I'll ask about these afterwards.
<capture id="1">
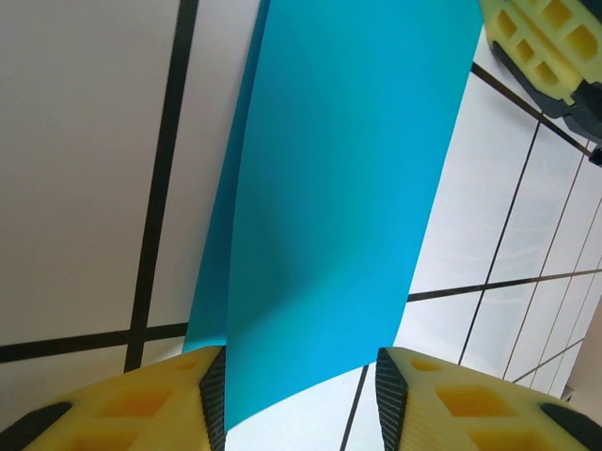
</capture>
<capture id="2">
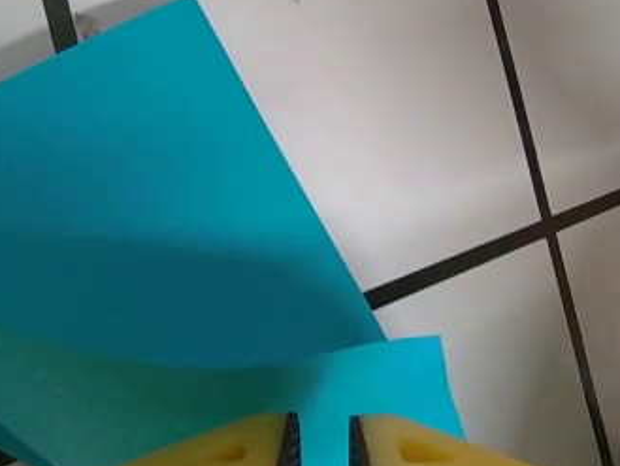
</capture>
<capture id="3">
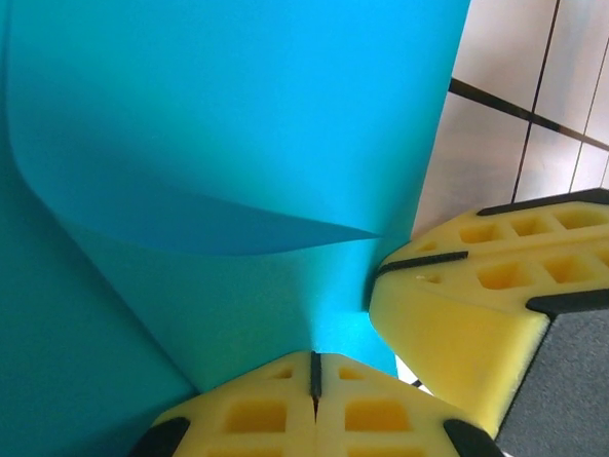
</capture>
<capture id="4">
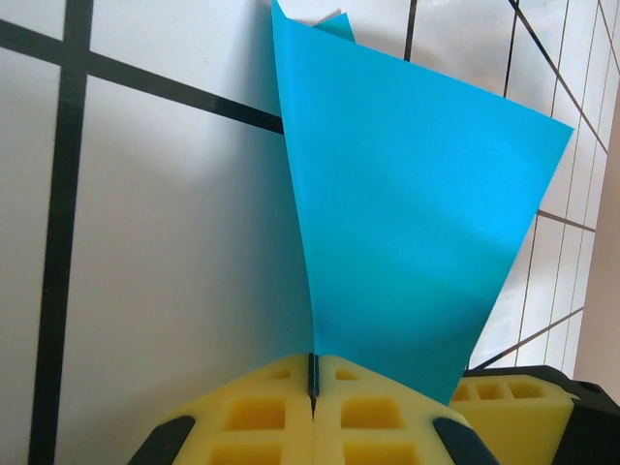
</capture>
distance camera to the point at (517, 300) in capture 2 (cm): 16.3
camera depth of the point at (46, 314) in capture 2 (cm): 10.6
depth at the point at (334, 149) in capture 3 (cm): 8.6
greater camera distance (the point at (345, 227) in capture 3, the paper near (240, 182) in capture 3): point at (345, 227) in capture 3
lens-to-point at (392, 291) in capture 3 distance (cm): 9.7
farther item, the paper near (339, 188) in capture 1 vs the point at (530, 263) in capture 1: point at (530, 263) in capture 1
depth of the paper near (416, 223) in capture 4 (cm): 10.8
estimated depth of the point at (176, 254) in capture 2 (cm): 11.8
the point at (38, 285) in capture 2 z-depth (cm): 10.6
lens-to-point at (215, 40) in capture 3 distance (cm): 6.0
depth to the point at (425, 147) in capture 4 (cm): 10.4
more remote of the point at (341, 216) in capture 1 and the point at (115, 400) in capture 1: point at (341, 216) in capture 1
